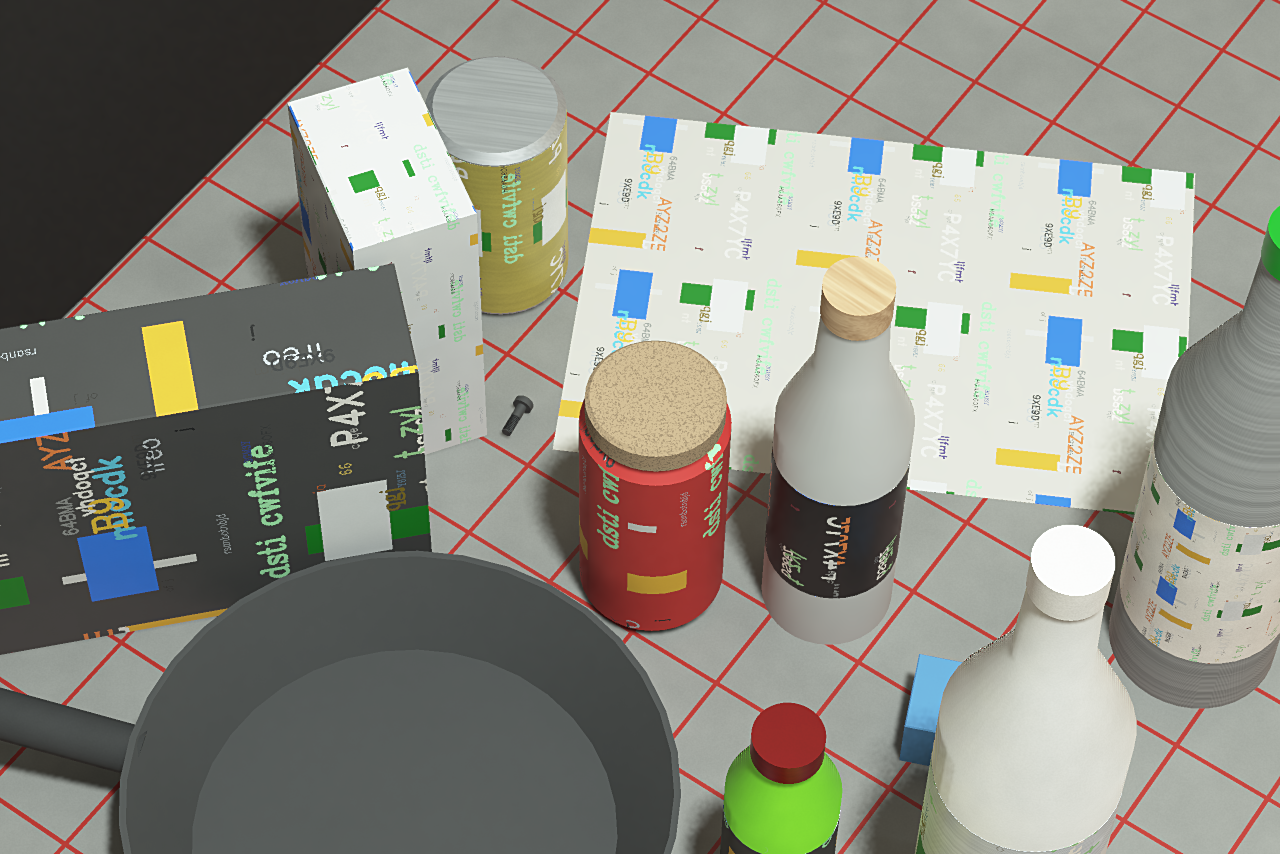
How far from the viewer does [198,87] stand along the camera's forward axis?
1.952m

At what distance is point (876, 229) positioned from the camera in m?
1.659

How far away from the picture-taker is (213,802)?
146.8 cm

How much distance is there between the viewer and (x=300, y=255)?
1646 mm

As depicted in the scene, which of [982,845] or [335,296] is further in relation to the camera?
[335,296]

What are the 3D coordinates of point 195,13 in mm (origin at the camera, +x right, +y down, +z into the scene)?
(-254, -236, 1907)

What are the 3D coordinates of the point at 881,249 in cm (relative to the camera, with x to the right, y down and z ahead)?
(11.9, -8.8, 165.2)

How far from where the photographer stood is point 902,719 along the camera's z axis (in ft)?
4.923

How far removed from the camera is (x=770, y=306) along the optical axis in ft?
5.352

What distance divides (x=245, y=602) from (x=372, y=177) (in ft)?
0.645

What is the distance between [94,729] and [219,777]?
0.217ft

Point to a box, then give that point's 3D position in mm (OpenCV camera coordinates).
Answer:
(403, 219), at (-102, -90, 1443)

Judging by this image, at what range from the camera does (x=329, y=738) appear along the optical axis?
148.7 cm

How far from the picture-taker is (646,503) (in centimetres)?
143.3

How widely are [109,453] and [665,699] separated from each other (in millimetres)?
278

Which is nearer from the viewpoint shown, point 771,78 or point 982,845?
point 982,845

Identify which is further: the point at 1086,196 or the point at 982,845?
the point at 1086,196

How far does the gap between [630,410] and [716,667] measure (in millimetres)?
156
